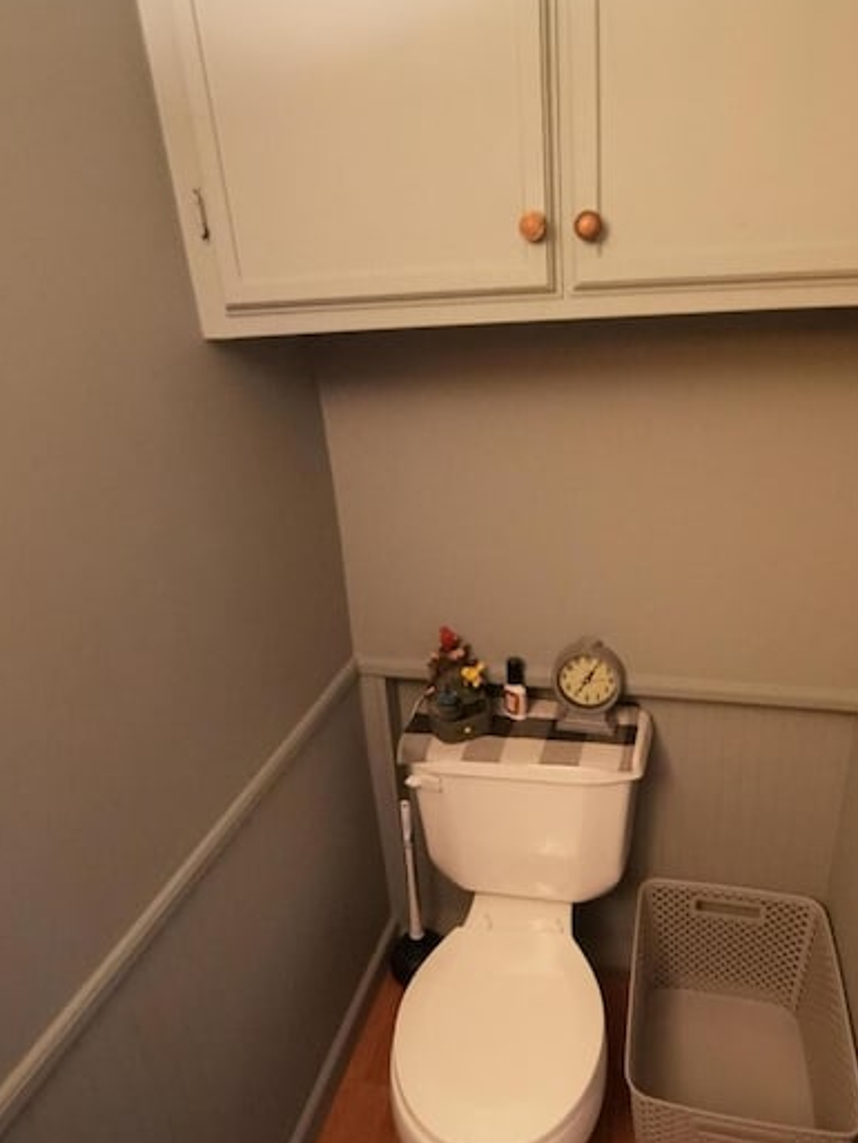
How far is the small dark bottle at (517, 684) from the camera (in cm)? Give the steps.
Edges: (516, 656), (515, 720)
True size parallel to the image plane ≈ 13.3 cm
Size in the image = √((516 - 515)² + (720 - 656)²) = 64 px
Focal length ≈ 730 px
Distance = focal length · true size / size in the image = 730 · 13.3 / 64 = 151.7 cm
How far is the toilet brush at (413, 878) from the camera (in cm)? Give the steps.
Edges: (404, 797), (416, 940)
True size parallel to the image plane ≈ 31.0 cm
Size in the image = √((416 - 404)² + (940 - 797)²) = 144 px
Distance = focal length · true size / size in the image = 730 · 31.0 / 144 = 157.2 cm
